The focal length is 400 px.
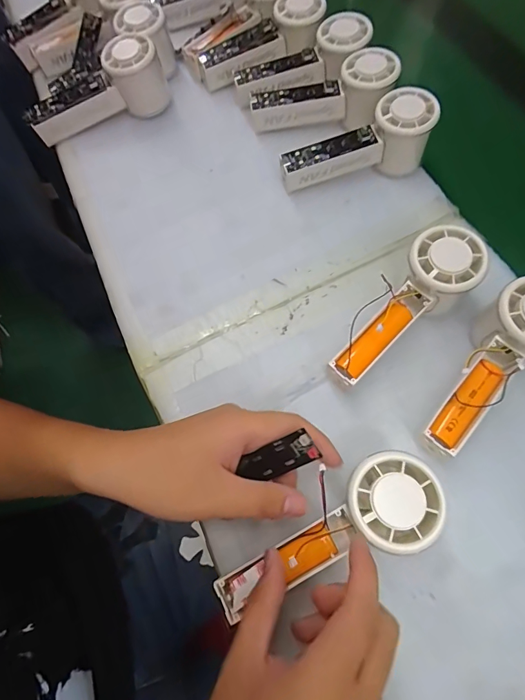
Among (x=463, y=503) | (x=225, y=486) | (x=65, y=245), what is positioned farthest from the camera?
(x=65, y=245)

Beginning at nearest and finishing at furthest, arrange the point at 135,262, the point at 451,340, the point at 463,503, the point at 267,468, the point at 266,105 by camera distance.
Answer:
the point at 267,468 < the point at 463,503 < the point at 451,340 < the point at 135,262 < the point at 266,105

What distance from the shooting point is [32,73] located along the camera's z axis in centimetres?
49.3

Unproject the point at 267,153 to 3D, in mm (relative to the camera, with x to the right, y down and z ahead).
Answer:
(6, -212, 432)

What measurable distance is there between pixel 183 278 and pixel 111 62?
243mm

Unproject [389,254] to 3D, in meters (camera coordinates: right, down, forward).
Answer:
(0.121, -0.091, 0.382)

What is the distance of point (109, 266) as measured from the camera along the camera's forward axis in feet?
1.242

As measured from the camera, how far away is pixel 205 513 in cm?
23.2

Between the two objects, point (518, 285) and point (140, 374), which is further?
point (140, 374)

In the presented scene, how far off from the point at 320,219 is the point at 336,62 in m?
0.185

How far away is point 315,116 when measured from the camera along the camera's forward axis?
17.11 inches

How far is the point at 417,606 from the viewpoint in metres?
0.266

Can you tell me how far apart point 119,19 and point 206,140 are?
16.1 centimetres

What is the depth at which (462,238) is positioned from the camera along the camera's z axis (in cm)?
31.2

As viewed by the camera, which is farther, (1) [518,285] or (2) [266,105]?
(2) [266,105]

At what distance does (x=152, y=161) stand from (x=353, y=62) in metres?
0.230

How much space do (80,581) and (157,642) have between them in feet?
0.318

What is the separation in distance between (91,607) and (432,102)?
582 millimetres

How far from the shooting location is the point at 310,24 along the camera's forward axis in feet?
1.432

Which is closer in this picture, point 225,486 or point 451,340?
point 225,486

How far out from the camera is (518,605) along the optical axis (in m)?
0.267

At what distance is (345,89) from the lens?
40.9 cm

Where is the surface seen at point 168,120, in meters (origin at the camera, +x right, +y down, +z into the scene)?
(-0.108, -0.262, 0.458)
